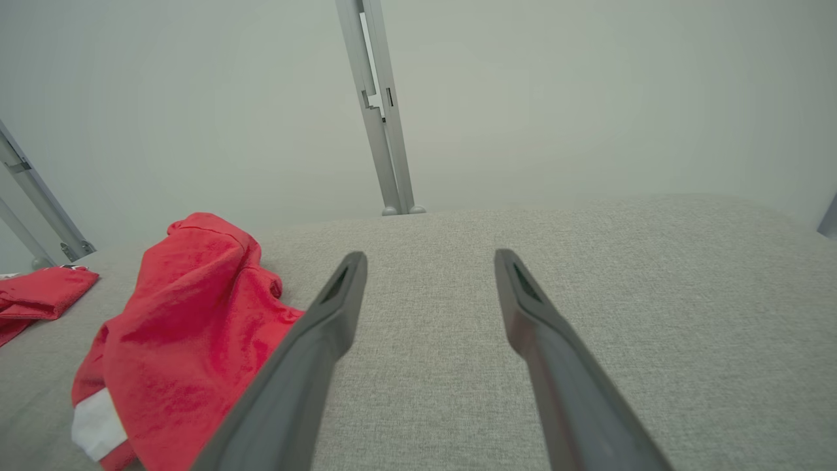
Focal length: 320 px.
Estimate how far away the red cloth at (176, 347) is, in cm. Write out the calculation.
Physical size ≈ 16.7 cm
Opposite edges: (121, 422), (255, 241)
Size in pixels = √((255 - 121)² + (422 - 241)²) = 225 px
Distance = focal length · physical size / size in pixels = 320 · 16.7 / 225 = 23.8 cm
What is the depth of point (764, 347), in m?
0.201
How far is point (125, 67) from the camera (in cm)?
67.8
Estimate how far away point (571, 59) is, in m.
0.562
